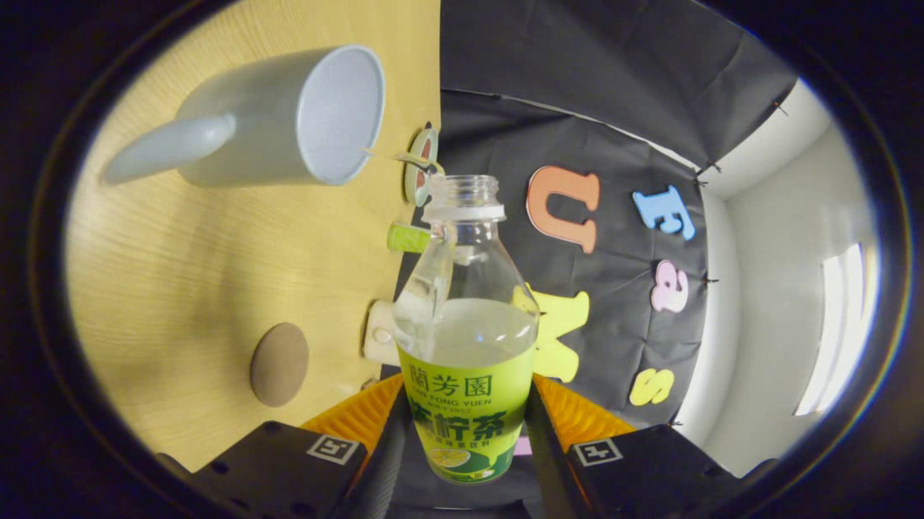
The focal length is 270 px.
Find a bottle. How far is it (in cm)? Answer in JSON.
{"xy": [467, 311], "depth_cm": 9.5}
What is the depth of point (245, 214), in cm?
16.4
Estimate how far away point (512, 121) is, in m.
0.854
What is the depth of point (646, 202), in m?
0.925
